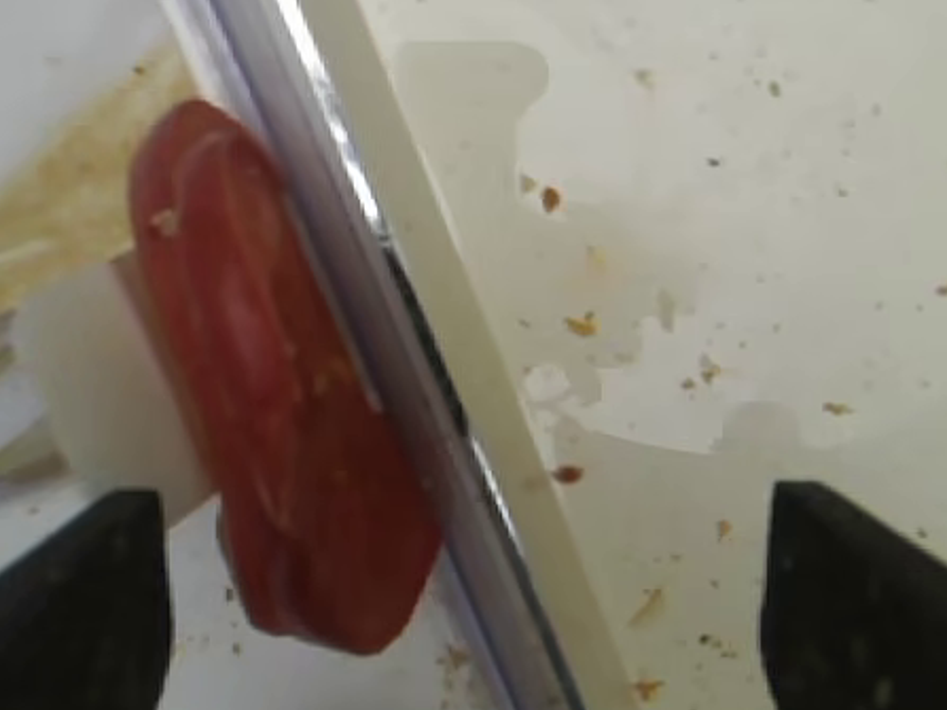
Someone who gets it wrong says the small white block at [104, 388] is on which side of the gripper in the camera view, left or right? Right
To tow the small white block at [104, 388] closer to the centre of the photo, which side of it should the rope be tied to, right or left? Right
